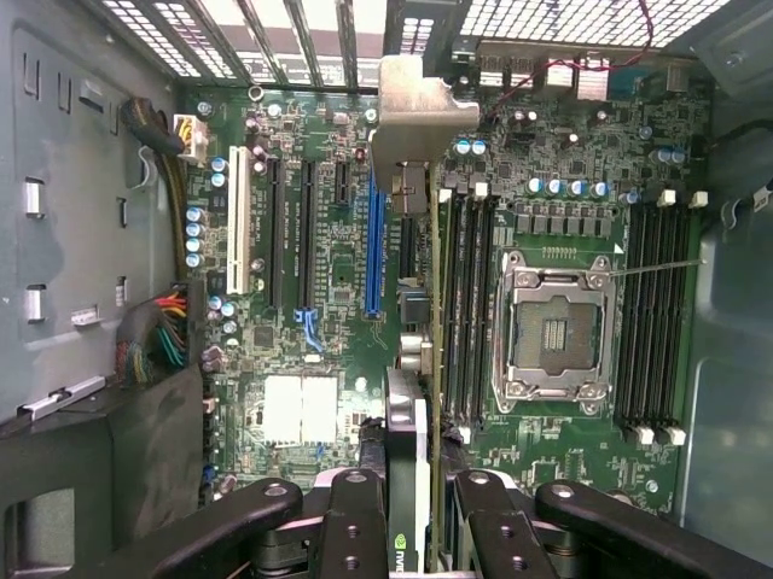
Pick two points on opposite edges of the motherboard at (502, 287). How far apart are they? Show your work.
True size ≈ 31.5 cm
Endpoints: (192, 273), (691, 297)
Size in the image = √((691 - 192)² + (297 - 273)²) = 500 px
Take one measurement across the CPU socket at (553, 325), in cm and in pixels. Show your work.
True size ≈ 8.3 cm
Endpoints: (549, 400), (556, 270)
Size in the image = √((556 - 549)² + (400 - 270)²) = 130 px
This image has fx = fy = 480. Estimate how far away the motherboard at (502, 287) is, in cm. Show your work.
Distance = focal length × true size / size in the image = 480 × 31.5 / 500 = 30.2 cm
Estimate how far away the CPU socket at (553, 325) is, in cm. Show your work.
Distance = focal length × true size / size in the image = 480 × 8.3 / 130 = 30.6 cm
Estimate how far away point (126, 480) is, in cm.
19.2
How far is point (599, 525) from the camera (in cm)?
8.9
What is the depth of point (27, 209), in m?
0.167
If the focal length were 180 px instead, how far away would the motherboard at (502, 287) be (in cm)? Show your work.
Distance = focal length × true size / size in the image = 180 × 31.5 / 500 = 11.3 cm
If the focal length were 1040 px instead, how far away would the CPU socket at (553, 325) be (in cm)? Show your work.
Distance = focal length × true size / size in the image = 1040 × 8.3 / 130 = 66.4 cm
